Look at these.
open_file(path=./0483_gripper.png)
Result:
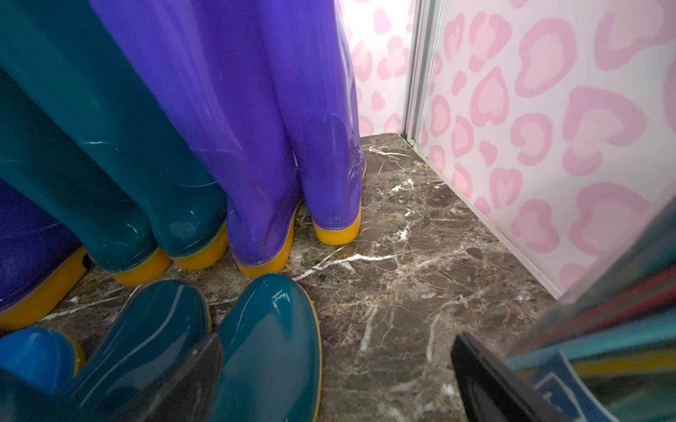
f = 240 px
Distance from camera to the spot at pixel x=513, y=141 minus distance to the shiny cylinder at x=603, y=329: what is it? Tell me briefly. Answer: Looks like 0.207 metres.
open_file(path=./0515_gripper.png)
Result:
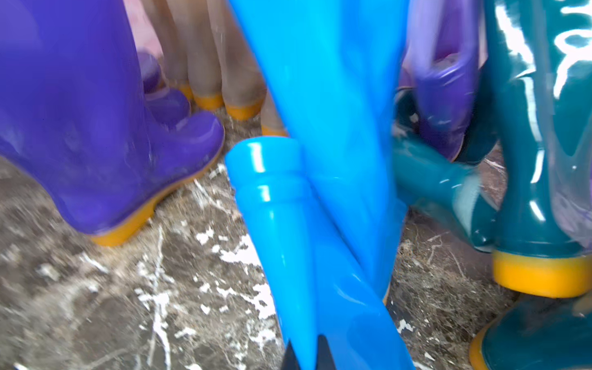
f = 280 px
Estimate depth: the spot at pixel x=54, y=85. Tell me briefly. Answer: 0.231 metres.
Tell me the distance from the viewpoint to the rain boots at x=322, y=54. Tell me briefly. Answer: Around 0.139 metres.
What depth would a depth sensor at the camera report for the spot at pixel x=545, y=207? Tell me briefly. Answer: I'd say 0.196 metres.
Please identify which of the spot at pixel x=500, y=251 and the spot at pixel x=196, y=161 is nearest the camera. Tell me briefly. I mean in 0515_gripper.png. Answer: The closer one is the spot at pixel x=500, y=251.
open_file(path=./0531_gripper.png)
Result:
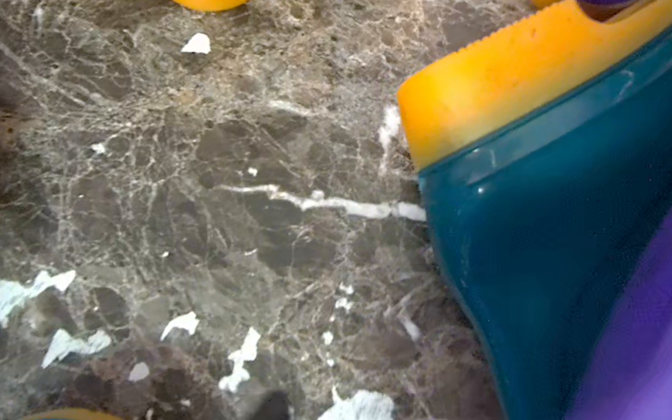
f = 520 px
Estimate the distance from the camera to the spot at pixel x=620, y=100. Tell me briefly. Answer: I'd estimate 0.141 metres.
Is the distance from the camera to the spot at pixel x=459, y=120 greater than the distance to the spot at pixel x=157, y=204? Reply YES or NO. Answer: NO
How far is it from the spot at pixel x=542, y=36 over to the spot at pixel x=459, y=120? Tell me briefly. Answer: Best guess: 0.036 metres.
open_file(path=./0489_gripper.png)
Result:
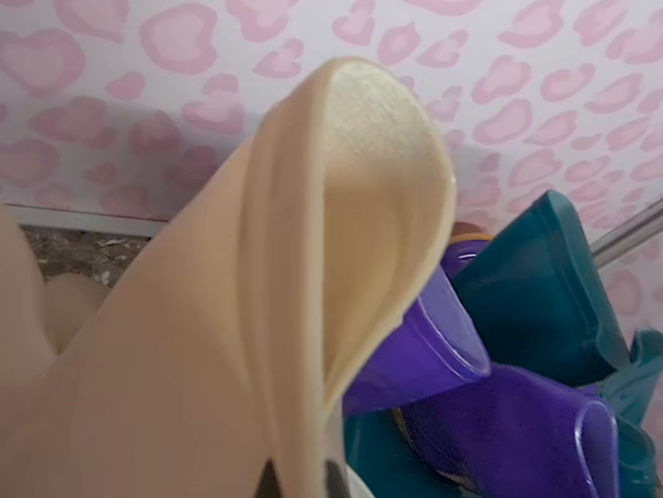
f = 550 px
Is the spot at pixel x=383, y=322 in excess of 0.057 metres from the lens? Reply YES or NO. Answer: YES
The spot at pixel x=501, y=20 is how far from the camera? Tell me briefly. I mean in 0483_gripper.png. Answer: Depth: 0.302 metres.
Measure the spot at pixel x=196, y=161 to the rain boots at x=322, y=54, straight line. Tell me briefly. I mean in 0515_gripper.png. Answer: Roughly 0.314 metres in a straight line.
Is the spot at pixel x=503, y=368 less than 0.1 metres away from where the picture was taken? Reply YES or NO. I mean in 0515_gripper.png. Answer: NO
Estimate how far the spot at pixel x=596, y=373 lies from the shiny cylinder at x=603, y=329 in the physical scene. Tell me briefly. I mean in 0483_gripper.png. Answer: 0.021 metres
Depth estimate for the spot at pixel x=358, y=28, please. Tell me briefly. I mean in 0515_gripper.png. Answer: Roughly 0.146 metres from the viewpoint.
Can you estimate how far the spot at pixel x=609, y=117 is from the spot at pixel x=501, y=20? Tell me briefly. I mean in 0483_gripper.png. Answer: Estimated: 0.175 metres.
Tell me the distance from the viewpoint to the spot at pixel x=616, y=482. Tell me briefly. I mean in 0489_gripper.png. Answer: Estimated at 0.371 metres.
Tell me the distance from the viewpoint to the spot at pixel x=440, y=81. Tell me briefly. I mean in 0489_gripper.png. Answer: Looks like 0.564 metres.
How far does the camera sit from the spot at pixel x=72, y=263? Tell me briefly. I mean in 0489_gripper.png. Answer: It's about 0.562 metres away.
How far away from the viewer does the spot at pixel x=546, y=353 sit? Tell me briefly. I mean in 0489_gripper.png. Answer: 0.517 metres, roughly.
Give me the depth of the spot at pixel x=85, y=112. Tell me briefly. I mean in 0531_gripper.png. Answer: 0.226 metres or so.
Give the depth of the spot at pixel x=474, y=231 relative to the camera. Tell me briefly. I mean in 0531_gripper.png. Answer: It's about 0.164 metres away.
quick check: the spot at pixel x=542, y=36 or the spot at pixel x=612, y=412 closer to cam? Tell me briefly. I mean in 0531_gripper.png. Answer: The spot at pixel x=612, y=412 is nearer.
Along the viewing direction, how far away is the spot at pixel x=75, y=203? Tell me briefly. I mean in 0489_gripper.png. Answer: Looks like 0.595 metres.
